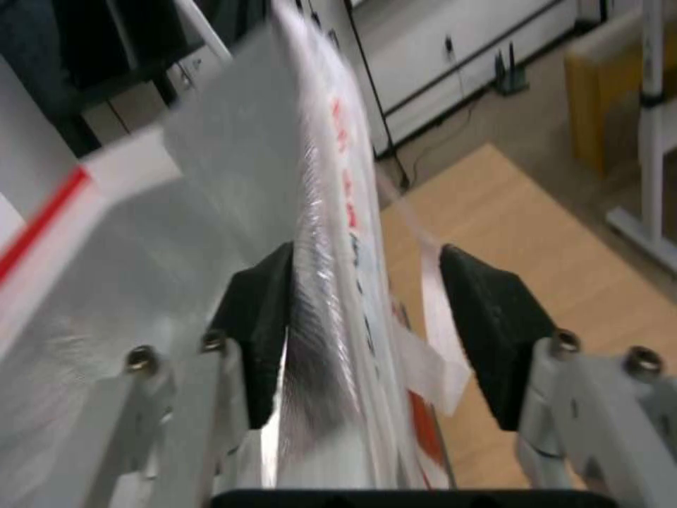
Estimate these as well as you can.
What's the depth to the point at (565, 238)? -> 41 cm
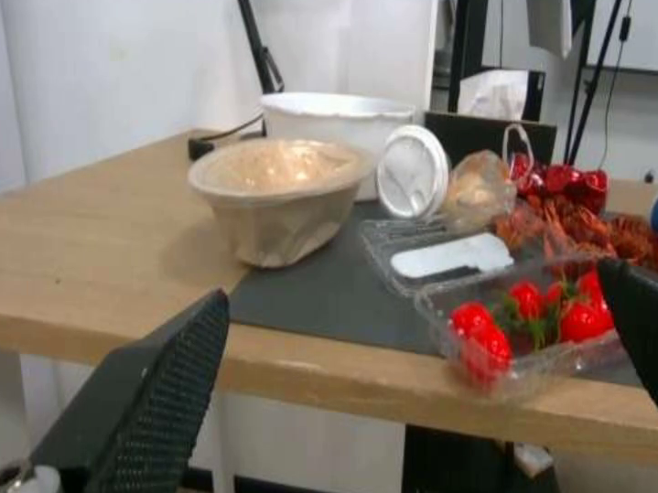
What's the depth to the point at (632, 14)? -> 215 cm
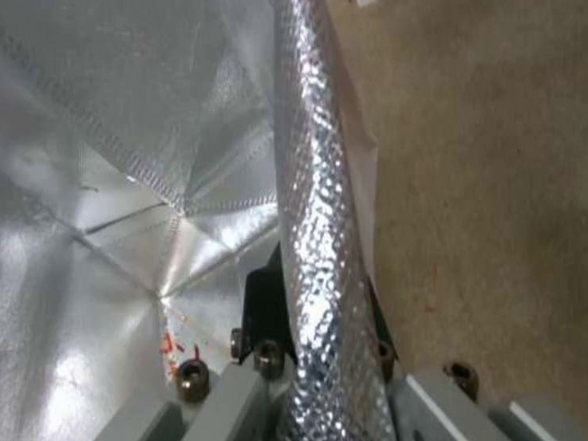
What's the depth to the point at (439, 298)? -> 58 cm
